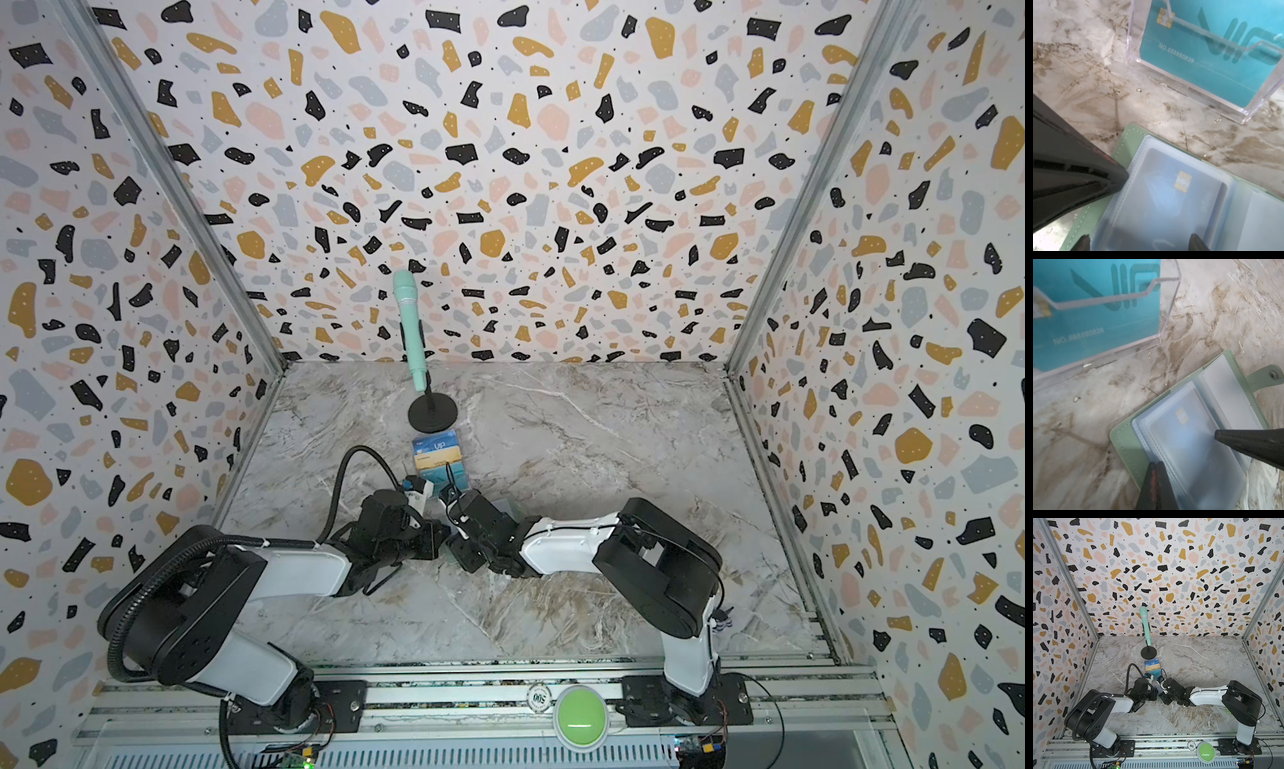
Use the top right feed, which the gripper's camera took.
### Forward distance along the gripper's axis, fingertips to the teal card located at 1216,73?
About 6.3 cm.

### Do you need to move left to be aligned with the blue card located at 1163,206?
No.

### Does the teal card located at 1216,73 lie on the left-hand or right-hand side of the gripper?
Right.

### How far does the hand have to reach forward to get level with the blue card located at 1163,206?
About 1.6 cm.

